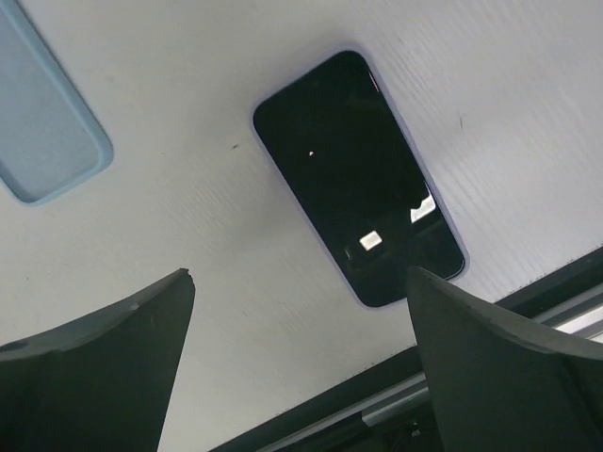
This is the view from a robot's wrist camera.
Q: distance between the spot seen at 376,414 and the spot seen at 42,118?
The real-world distance between the spot seen at 376,414 and the spot seen at 42,118 is approximately 31.1 cm.
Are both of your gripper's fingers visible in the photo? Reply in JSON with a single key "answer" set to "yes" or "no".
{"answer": "yes"}
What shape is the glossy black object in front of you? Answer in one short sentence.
It is a rectangle with rounded corners.
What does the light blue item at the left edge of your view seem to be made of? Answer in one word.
Plastic
